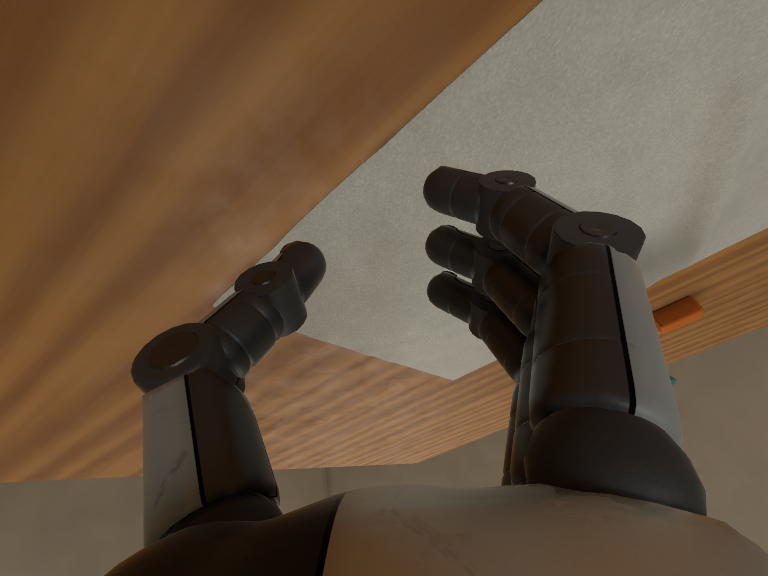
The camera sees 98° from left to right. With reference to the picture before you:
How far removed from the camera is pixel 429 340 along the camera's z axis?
400 mm

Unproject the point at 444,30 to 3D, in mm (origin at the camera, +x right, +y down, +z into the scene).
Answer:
(27, -115, 150)

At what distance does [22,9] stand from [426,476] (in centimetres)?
237.5

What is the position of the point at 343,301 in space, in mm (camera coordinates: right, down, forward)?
(-36, 12, 296)

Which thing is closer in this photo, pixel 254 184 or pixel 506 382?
pixel 254 184

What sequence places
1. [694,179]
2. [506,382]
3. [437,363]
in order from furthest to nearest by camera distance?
[506,382], [437,363], [694,179]

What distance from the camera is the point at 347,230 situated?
0.23m

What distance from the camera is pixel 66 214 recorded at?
0.18 metres

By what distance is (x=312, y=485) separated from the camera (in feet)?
7.96

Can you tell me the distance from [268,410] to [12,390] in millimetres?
246

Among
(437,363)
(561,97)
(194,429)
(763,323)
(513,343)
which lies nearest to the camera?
(194,429)

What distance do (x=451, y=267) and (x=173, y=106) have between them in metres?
0.14

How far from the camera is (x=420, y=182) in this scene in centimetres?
21.3

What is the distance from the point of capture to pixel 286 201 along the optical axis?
20.1 cm

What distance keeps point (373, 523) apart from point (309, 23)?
6.68 inches

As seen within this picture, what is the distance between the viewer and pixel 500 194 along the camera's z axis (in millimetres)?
95

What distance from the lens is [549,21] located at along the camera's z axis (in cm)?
15.7

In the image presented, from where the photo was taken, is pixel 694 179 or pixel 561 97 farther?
pixel 694 179

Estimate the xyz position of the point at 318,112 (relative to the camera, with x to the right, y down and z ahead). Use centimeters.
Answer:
(-3.2, -8.6, 16.5)

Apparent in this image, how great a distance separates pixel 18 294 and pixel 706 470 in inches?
82.08

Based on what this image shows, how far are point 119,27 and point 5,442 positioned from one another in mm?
458

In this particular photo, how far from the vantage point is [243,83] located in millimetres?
148
